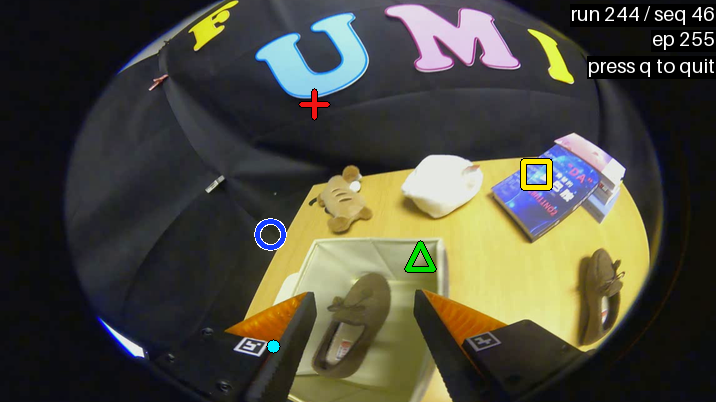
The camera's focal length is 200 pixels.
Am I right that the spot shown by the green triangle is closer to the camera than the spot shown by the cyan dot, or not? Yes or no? No.
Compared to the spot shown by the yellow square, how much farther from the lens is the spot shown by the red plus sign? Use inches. 9.3 inches.
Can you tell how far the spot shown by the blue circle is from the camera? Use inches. Maybe 36.4 inches.
